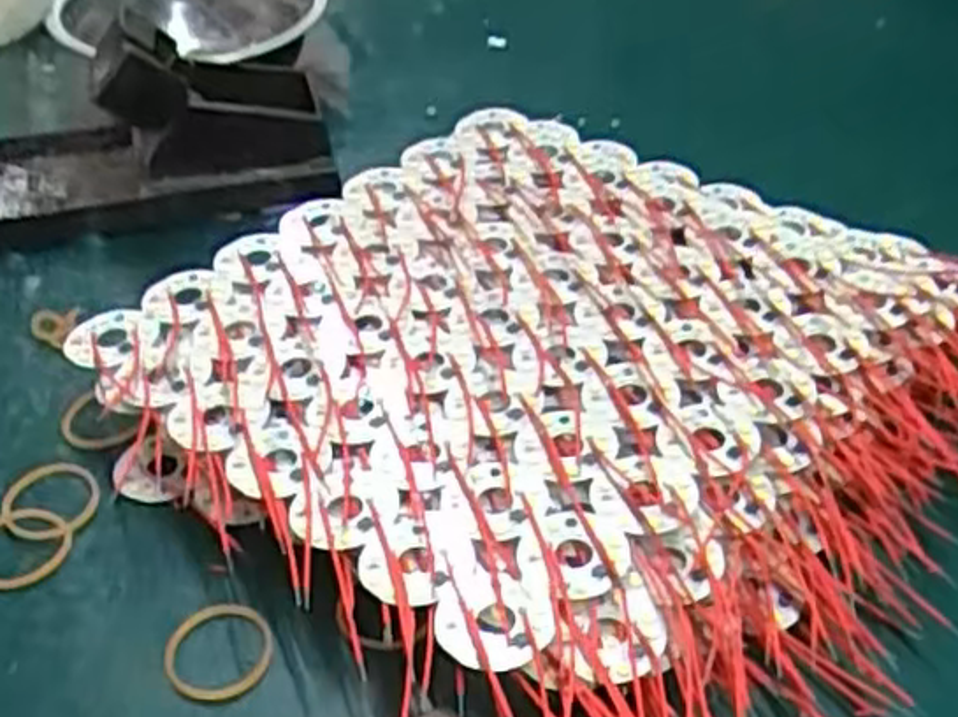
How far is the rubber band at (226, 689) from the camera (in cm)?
33.3
